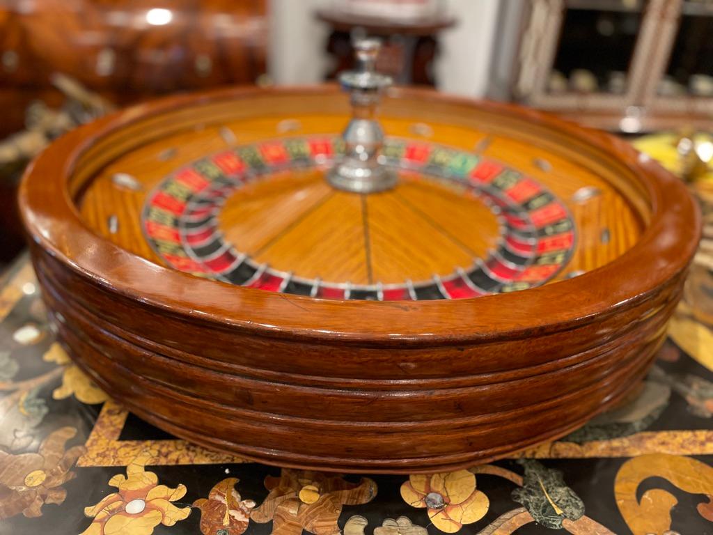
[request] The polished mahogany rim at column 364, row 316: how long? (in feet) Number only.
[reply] 2.4
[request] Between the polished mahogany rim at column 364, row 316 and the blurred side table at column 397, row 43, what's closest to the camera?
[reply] polished mahogany rim
